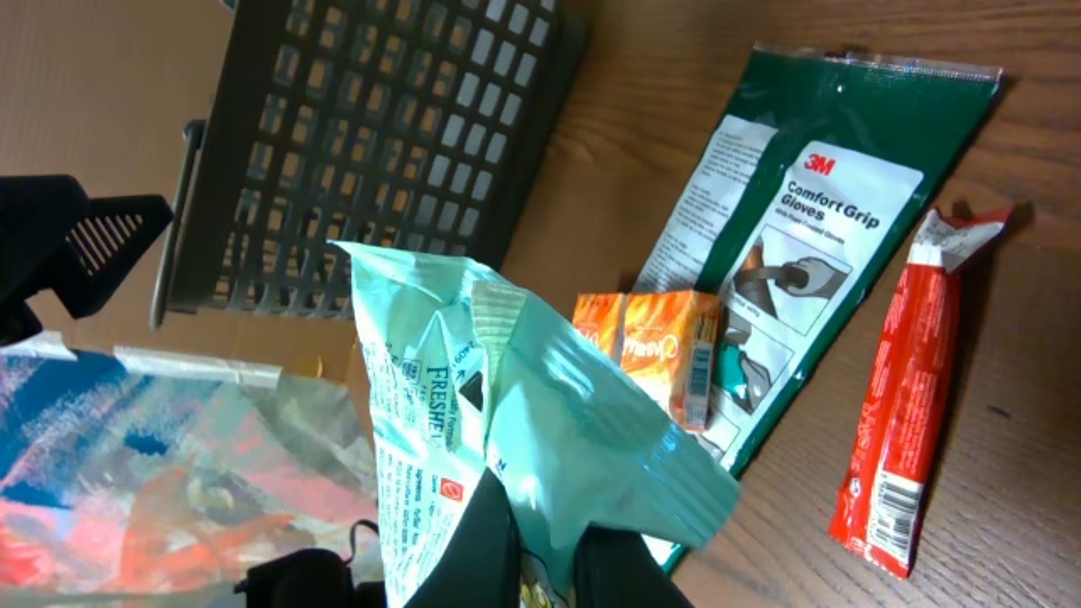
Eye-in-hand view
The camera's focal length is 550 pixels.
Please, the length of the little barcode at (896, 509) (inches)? 1.2in
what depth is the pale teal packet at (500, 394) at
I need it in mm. 88mm
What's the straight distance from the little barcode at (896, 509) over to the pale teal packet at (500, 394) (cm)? 20.6cm
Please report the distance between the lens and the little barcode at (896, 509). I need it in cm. 21.4cm
